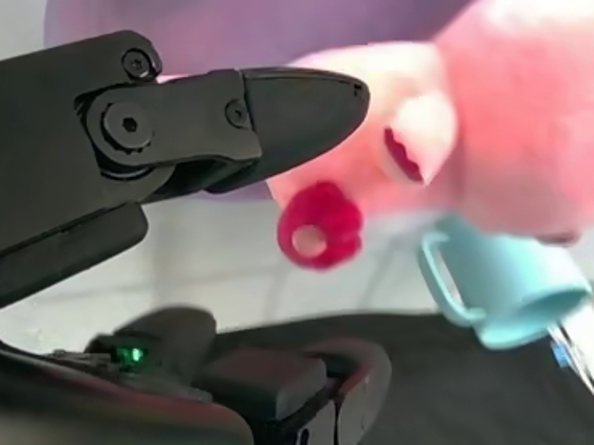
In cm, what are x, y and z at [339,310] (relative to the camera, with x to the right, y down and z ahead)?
(3.8, 8.0, 56.8)

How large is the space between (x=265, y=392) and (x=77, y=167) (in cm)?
5.2

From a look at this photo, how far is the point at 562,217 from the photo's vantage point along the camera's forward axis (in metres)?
0.24

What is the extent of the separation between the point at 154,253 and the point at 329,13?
0.20 m

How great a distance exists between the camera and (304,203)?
0.776ft

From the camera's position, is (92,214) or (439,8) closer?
(92,214)

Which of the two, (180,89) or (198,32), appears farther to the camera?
(198,32)

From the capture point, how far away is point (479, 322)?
406mm

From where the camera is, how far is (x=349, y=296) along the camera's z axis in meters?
0.55

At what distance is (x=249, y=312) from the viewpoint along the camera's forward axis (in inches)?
20.71

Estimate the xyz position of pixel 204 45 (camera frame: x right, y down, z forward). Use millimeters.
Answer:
(-41, -77, 285)

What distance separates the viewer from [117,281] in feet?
1.43

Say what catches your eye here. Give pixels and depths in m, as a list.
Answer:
- doll (553, 102): 0.218 m

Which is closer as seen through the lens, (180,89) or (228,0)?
(180,89)

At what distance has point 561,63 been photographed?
8.56 inches

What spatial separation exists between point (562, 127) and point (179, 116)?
6.56 inches

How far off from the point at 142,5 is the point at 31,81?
0.19 m

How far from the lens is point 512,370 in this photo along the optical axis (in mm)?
978
